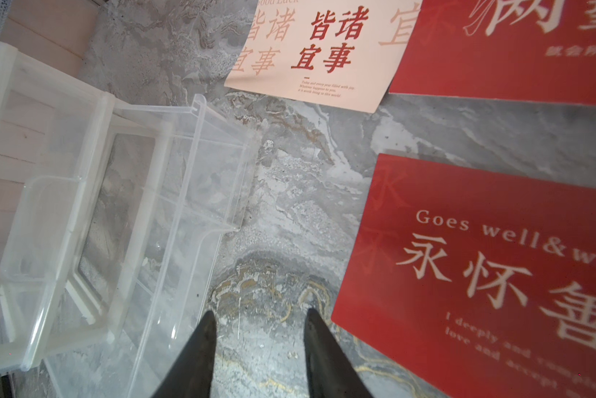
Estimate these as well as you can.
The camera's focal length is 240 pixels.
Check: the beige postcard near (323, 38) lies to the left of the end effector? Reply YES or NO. NO
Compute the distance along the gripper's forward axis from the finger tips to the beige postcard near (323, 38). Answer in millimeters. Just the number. 143
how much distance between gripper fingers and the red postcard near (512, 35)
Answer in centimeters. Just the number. 17
